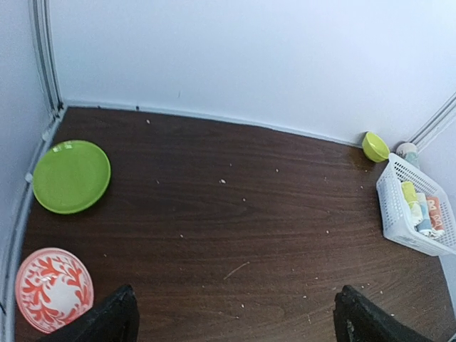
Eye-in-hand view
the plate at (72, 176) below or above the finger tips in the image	above
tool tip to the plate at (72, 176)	40.1 cm
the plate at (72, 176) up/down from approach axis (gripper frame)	down 6.0 cm
